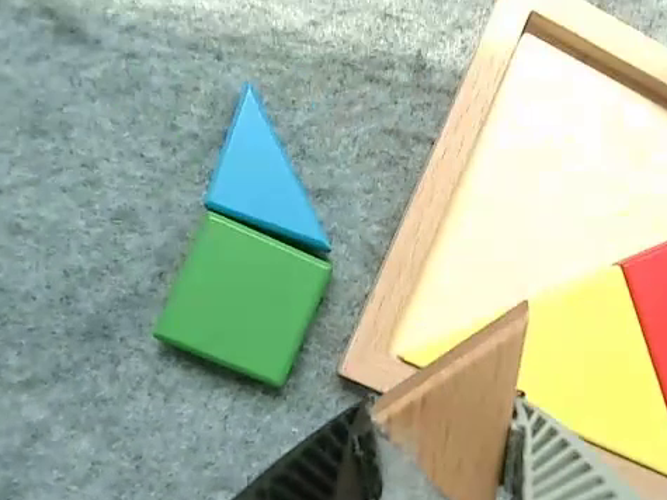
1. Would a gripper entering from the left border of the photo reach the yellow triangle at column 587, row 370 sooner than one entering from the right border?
no
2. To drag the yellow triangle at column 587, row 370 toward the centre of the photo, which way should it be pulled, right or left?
left
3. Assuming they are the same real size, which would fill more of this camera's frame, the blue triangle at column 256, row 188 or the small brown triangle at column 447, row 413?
the small brown triangle
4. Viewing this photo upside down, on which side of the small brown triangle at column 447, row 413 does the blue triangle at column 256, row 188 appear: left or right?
right
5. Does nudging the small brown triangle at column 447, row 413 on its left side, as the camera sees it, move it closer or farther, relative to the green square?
farther
